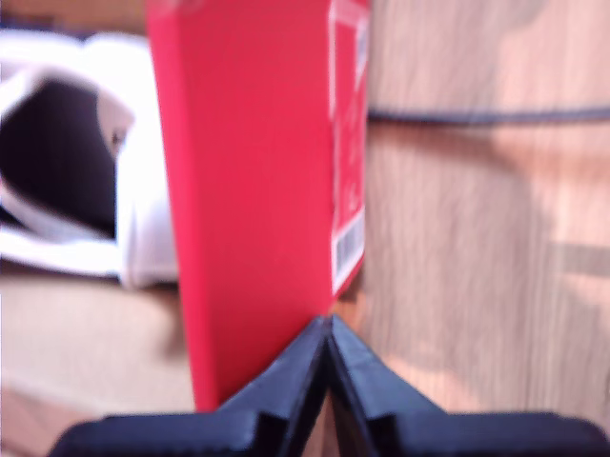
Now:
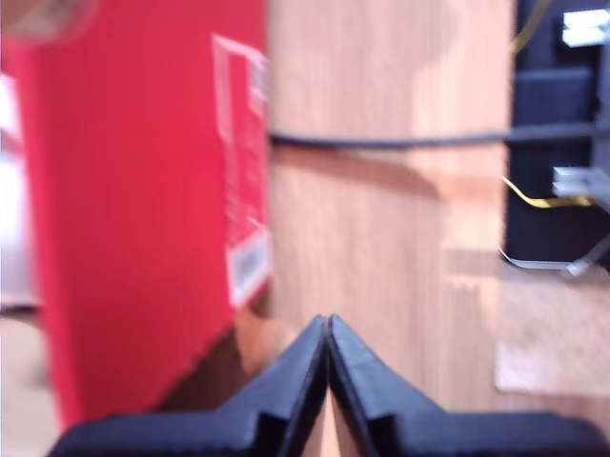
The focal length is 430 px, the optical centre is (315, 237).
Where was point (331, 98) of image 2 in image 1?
[440, 70]
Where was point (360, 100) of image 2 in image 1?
[474, 71]
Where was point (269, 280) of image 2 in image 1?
[362, 265]
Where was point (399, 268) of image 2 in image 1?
[508, 259]
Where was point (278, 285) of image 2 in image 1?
[370, 271]
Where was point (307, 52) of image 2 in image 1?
[415, 20]
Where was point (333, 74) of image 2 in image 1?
[444, 43]
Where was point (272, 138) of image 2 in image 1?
[371, 115]
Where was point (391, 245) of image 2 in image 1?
[500, 233]
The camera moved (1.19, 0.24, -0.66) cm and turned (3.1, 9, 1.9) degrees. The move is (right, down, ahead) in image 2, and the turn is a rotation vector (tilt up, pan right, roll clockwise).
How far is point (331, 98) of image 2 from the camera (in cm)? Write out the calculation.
Match in image 1: (440, 70)
Lens distortion: small
Corrected for the turn = (440, 70) rotated by (-3.1, -9, -1.9) degrees = (363, 98)
Shift in x = 363 − 331 = 32 px
Pixels from centre = 363 − 315 = 48 px
Depth = (focal length × move right − pixels from centre × move ahead) ÷ shift = (430 × 1.19 − 48 × (-0.66)) ÷ 32 = (511.7 − (-31.68)) ÷ 32 = 543.38 ÷ 32 = 17.0 cm
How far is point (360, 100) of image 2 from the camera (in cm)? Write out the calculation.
Match in image 1: (474, 71)
Lens distortion: small
Corrected for the turn = (474, 71) rotated by (-3.1, -9, -1.9) degrees = (394, 100)
Shift in x = 394 − 360 = 34 px
Pixels from centre = 394 − 315 = 79 px
Depth = (focal length × move right − pixels from centre × move ahead) ÷ shift = (430 × 1.19 − 79 × (-0.66)) ÷ 34 = (511.7 − (-52.14)) ÷ 34 = 563.84 ÷ 34 = 16.6 cm
